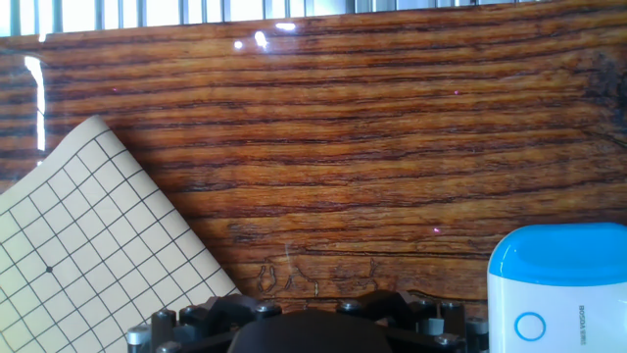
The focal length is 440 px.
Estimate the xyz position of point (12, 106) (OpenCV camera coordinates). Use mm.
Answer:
(-285, -62, 415)

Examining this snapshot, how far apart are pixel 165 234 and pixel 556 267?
34.8 centimetres

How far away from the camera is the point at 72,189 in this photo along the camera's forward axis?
400 mm

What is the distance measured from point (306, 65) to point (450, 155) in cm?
16.2

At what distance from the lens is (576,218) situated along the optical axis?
0.42m

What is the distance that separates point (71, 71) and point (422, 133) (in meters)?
0.34

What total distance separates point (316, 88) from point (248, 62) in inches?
2.73

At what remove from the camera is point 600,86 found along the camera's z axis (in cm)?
42.4

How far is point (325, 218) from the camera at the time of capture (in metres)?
0.42

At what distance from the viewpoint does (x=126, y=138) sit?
1.366 feet

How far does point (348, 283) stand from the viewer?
1.379 ft

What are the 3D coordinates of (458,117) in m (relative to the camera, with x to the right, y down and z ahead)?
(0.135, -0.053, 0.422)

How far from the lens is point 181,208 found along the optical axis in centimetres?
41.7

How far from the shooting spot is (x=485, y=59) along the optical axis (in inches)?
16.66

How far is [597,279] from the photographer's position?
1.282 feet

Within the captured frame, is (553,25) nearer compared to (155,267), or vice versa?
(155,267)

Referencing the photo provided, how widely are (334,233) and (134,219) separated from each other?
0.593 ft

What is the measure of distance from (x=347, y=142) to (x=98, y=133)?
22.2 centimetres

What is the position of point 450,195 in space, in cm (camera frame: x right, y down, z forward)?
(12.7, 2.2, 42.2)
